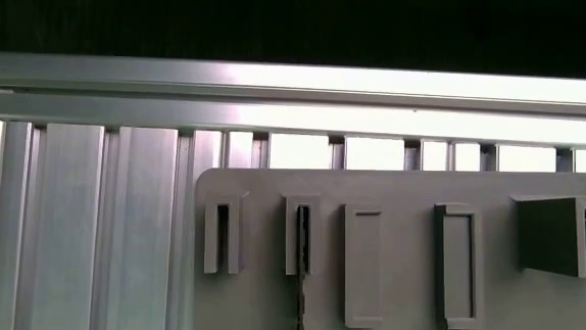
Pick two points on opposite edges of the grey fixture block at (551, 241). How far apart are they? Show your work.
Actual span ≈ 3.2 cm
Edges: (551, 198), (552, 272)
Span in pixels = √((552 − 551)² + (272 − 198)²) = 74 px
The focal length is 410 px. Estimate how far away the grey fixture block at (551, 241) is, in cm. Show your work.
Distance = focal length × actual span / span in pixels = 410 × 3.2 / 74 = 17.7 cm
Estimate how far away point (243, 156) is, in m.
0.209
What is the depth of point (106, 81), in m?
0.209
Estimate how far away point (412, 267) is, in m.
0.198
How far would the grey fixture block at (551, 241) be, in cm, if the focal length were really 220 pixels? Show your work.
Distance = focal length × actual span / span in pixels = 220 × 3.2 / 74 = 9.5 cm
